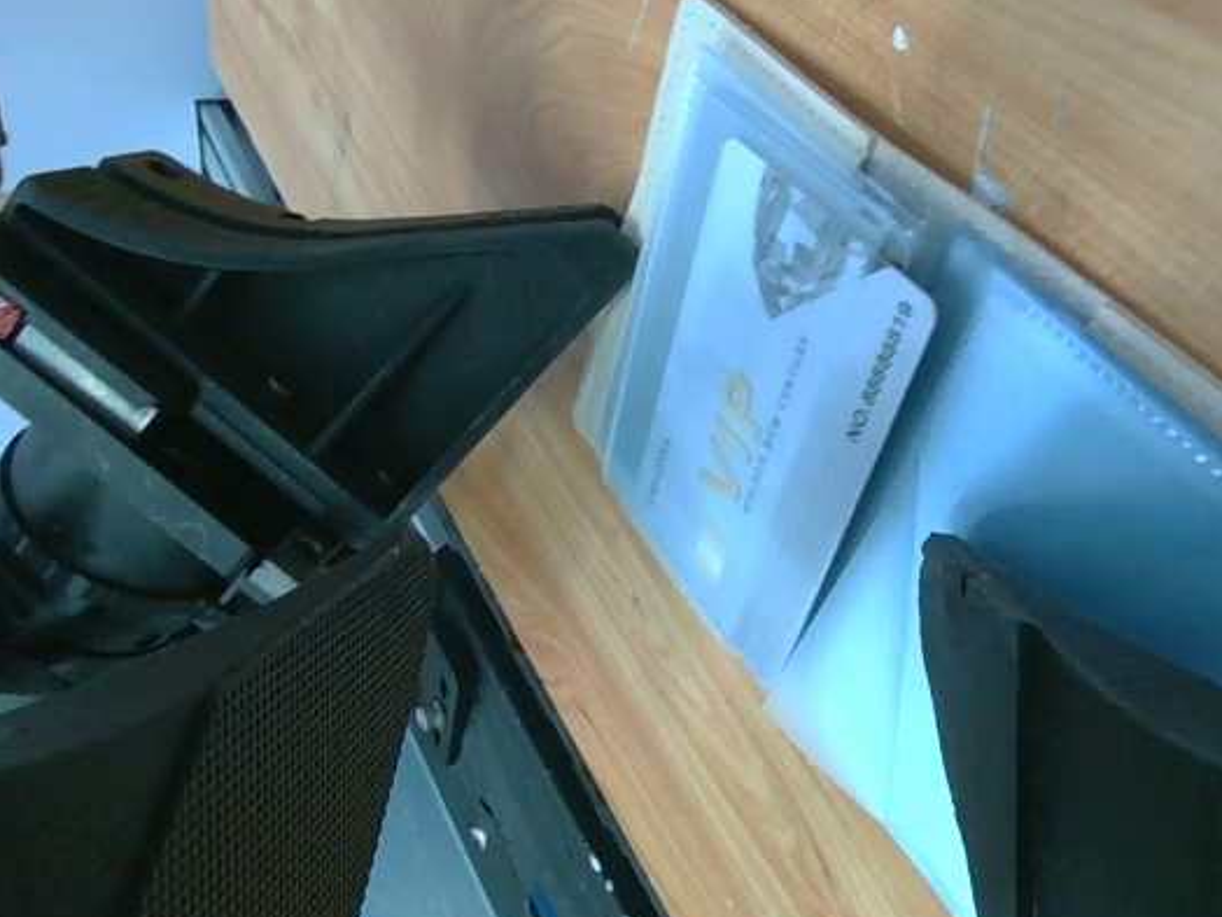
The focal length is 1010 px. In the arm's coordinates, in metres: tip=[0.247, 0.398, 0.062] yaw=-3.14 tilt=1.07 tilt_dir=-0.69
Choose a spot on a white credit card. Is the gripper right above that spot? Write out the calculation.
White credit card: pixel (803, 318)
Going straight down, the gripper lands at: (829, 513)
Offset right in the picture ≈ -0.006 m
Offset up in the picture ≈ 0.032 m
Picture right, in the arm's axes = (cos(yaw), sin(yaw)) = (cos(-3.14), sin(-3.14)) = (-1.000, -0.002)
Picture up, in the arm's axes = (-sin(yaw), cos(yaw)) = (0.002, -1.000)
Move = offset right * picture right + offset up * picture up = -0.006 * (-1.000, -0.002) + 0.032 * (0.002, -1.000) = (0.006, -0.032) m
Goal = tip + move = (0.247, 0.398) + (0.006, -0.032) = (0.253, 0.366) m
Distance to move = sqrt(0.006^2 + (-0.032)^2) = 0.033 m
Lined up (within 0.02 m)? 0.033 >= 0.02, so no
